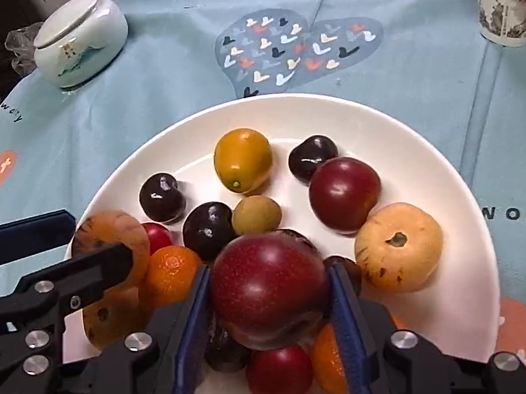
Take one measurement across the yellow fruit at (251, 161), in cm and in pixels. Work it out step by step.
True size: about 3.6 cm
Edges: (213, 161), (273, 161)
Apparent size = 273 - 213 = 60 px
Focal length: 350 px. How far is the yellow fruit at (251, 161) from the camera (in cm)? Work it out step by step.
Depth = focal length * true size / apparent size = 350 * 3.6 / 60 = 21.0 cm
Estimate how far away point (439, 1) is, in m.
0.29
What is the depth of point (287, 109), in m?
0.23
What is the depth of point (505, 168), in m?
0.19
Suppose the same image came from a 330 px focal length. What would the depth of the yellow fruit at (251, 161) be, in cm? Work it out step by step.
Depth = focal length * true size / apparent size = 330 * 3.6 / 60 = 19.8 cm
